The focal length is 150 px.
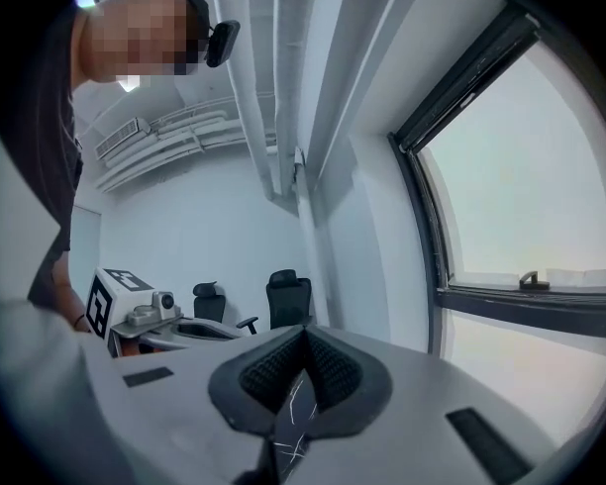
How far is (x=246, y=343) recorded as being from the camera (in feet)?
0.248

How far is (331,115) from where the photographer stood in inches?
29.83

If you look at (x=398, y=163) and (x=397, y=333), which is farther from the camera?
(x=398, y=163)

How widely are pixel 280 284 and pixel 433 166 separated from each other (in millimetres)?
1445

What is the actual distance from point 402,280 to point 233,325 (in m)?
1.654

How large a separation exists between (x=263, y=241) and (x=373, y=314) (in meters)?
1.288

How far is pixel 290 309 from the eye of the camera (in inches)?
52.99

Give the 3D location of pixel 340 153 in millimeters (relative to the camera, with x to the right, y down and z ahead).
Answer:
(221, -540, 827)

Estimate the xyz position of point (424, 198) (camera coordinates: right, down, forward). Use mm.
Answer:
(570, -216, 579)

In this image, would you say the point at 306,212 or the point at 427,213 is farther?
the point at 306,212

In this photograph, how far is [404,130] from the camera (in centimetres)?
58.2

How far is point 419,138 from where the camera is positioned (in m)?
0.509

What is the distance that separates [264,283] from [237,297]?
0.344 meters

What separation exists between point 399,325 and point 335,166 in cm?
99.2

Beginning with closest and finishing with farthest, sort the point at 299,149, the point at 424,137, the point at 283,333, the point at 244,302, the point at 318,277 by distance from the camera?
1. the point at 283,333
2. the point at 424,137
3. the point at 318,277
4. the point at 299,149
5. the point at 244,302

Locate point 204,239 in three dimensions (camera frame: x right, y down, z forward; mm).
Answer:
(-1130, -50, 1553)

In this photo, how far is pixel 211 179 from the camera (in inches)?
66.20

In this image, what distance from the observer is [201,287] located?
54.17 inches

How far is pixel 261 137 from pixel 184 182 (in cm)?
154.6

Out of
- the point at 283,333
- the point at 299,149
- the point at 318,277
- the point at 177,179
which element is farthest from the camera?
the point at 177,179

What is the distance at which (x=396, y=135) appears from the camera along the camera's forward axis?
2.092 feet

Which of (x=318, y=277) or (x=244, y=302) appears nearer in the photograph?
(x=318, y=277)

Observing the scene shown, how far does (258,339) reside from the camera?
0.280ft
